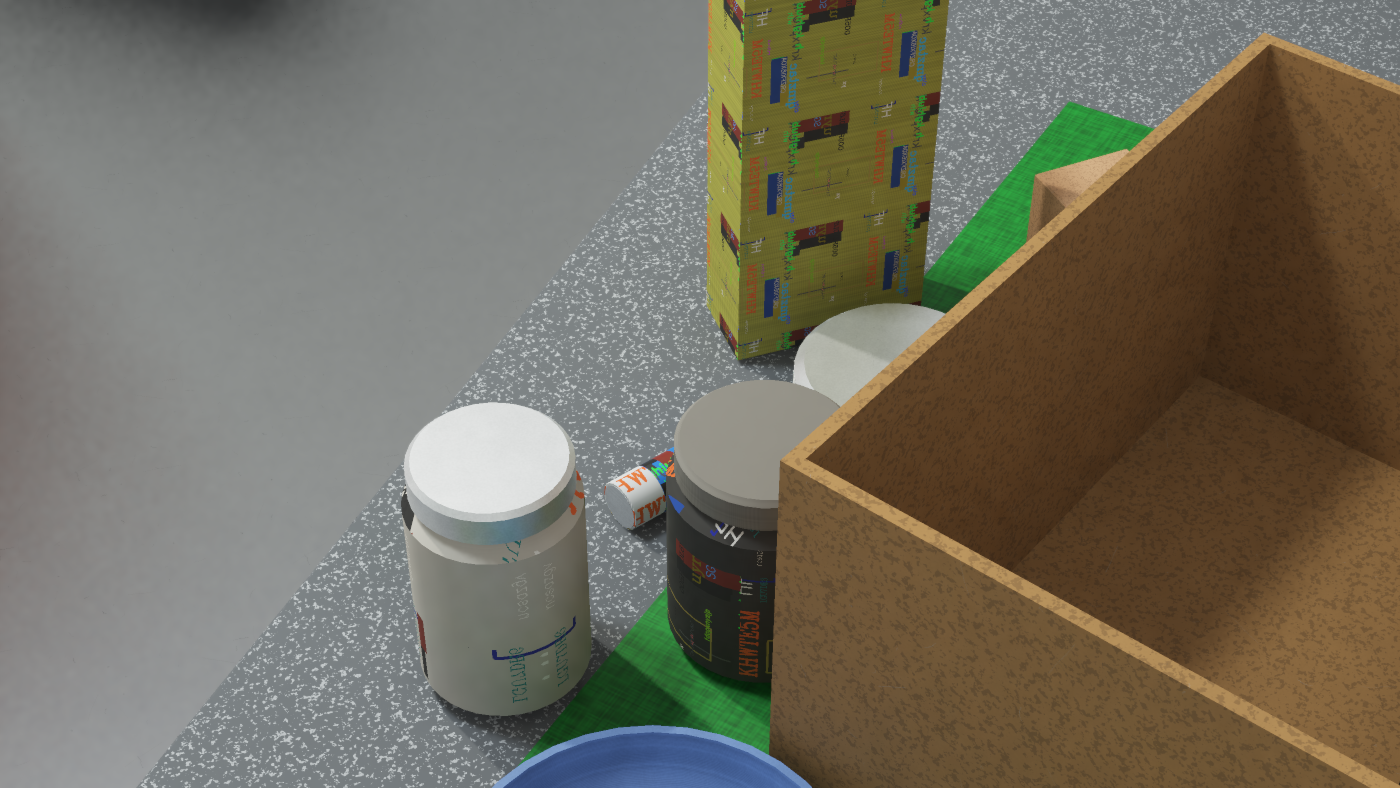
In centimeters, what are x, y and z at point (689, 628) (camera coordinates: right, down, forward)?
(-0.4, 8.6, 80.4)

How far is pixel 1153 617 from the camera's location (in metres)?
0.83

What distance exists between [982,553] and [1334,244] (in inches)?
7.39

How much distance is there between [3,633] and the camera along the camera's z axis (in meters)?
1.66

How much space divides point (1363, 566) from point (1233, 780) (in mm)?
279

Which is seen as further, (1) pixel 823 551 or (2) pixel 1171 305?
(2) pixel 1171 305

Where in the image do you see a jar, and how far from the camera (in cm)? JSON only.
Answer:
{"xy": [497, 558], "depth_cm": 74.0}

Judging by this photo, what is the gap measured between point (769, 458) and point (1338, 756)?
248mm

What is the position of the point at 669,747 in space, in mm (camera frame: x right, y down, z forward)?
(-10, 120, 745)

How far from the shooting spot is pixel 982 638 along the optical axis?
639 millimetres

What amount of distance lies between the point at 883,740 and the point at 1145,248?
0.23 meters

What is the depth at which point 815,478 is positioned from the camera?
25.61 inches

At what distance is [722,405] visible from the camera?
783mm

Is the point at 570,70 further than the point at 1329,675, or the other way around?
the point at 570,70

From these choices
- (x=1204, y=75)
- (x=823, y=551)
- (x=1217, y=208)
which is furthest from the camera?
(x=1204, y=75)

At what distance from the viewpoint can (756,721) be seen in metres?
0.80

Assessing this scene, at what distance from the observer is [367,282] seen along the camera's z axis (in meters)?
1.97

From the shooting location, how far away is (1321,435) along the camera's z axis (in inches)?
35.75
